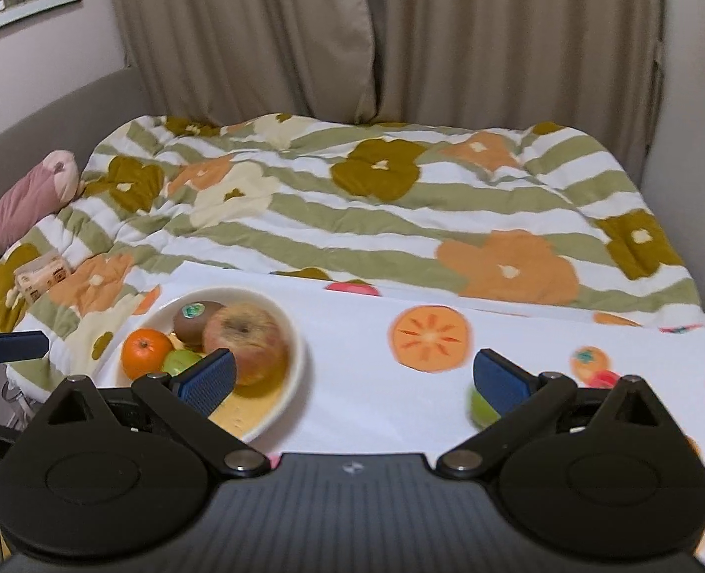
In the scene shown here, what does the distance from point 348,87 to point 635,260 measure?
0.973 metres

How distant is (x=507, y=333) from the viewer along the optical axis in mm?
352

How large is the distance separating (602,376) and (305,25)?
123.3cm

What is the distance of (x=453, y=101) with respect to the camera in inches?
45.77

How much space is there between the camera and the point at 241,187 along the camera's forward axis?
0.962 m

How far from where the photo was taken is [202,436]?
64 millimetres

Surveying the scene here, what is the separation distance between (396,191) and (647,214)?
657 millimetres

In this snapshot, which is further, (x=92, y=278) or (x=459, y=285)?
(x=92, y=278)

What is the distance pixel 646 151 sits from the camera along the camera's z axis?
978 millimetres

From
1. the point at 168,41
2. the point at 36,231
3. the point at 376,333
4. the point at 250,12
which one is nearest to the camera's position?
the point at 376,333

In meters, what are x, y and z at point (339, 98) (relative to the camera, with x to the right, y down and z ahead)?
(-0.042, -0.626, 1.130)

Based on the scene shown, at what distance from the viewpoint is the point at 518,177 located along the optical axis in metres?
0.883

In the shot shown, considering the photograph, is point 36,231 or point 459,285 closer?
point 459,285

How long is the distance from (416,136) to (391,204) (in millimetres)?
397

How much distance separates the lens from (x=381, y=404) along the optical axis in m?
0.313

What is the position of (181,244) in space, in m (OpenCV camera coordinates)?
(-0.417, -0.097, 0.838)

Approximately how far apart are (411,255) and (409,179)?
0.835 feet

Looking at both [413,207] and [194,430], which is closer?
[194,430]

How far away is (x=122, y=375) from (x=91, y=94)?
1348mm

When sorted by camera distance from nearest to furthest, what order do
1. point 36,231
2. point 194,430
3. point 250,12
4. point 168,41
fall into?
point 194,430 → point 36,231 → point 250,12 → point 168,41

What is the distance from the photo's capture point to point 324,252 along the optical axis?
772 mm

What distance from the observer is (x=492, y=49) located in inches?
38.85

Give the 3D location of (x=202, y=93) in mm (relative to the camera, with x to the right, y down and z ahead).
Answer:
(-644, -815, 1339)
